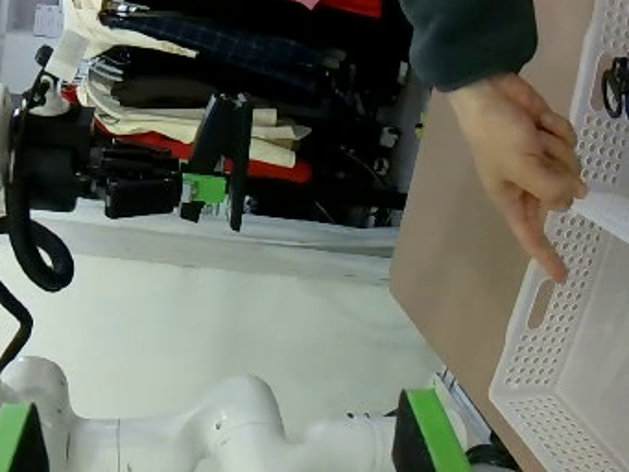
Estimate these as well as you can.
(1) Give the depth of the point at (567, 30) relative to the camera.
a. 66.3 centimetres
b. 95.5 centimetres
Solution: a
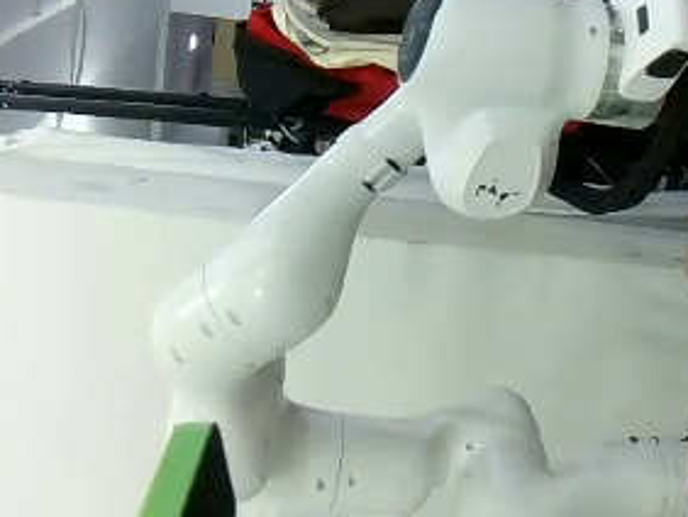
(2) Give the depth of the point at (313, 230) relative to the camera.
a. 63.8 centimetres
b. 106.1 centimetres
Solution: a
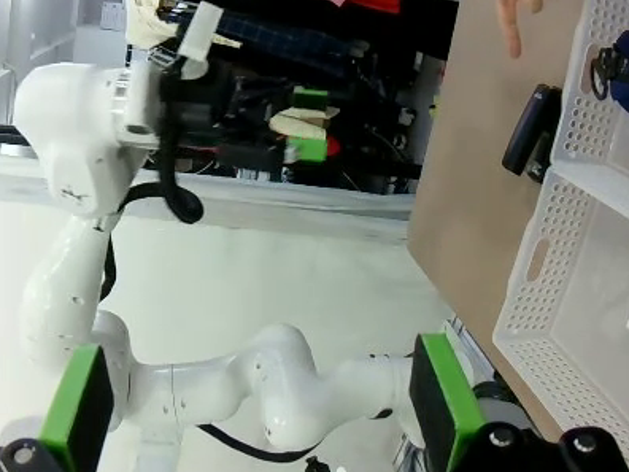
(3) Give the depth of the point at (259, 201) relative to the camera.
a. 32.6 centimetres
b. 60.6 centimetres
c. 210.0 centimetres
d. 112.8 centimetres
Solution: c
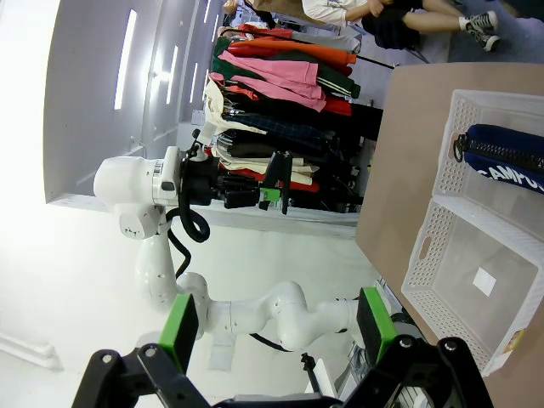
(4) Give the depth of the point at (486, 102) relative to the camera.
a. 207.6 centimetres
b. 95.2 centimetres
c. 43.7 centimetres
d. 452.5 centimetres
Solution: c
